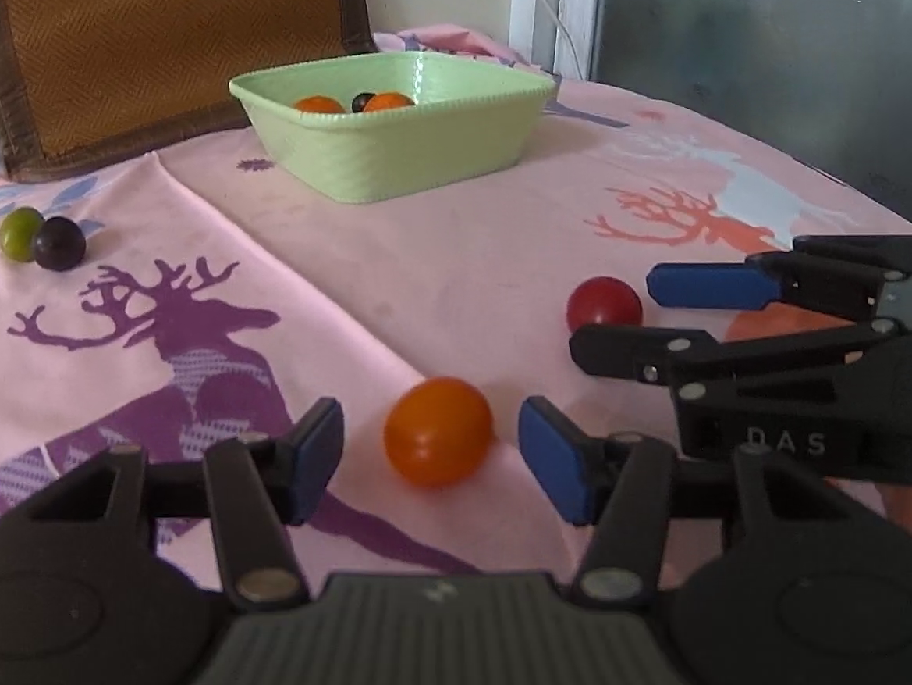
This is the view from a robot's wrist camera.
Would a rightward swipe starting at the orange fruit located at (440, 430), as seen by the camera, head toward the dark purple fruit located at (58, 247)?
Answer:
no
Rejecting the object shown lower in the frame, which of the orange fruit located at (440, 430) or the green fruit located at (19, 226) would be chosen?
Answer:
the green fruit
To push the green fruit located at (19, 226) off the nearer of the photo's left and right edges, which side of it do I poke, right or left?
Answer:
right
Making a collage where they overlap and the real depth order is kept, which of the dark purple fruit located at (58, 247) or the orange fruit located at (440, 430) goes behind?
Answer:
the dark purple fruit
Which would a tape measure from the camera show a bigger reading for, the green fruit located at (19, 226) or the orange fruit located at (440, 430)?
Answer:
the green fruit
